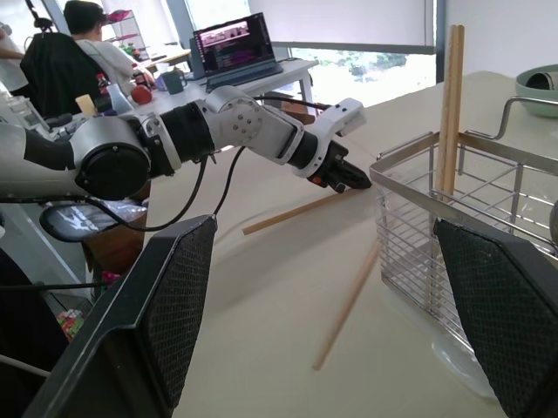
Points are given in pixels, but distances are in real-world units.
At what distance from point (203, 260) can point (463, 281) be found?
0.066 meters

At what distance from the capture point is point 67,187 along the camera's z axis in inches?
12.93

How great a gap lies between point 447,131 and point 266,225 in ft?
0.914

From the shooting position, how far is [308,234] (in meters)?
0.455

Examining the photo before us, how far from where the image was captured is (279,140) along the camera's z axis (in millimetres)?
421

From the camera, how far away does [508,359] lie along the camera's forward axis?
6.8 cm

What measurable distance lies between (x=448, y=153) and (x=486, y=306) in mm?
235

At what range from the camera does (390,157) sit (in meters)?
0.263

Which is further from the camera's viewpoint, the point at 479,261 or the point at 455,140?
the point at 455,140

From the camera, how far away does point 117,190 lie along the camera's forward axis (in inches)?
12.80

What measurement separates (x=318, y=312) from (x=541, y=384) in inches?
11.66

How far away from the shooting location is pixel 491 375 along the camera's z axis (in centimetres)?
7.4

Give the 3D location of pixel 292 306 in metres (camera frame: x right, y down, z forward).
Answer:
(0.019, 0.103, 0.362)

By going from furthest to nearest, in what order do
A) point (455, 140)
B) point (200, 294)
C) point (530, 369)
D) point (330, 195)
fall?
point (330, 195) > point (455, 140) > point (200, 294) > point (530, 369)

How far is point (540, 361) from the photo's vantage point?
0.061 metres

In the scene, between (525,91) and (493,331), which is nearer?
(493,331)

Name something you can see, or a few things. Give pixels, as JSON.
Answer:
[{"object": "person", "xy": [83, 47]}]

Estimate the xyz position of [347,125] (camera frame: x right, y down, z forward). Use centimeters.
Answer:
(10.0, -11.4, 46.8)
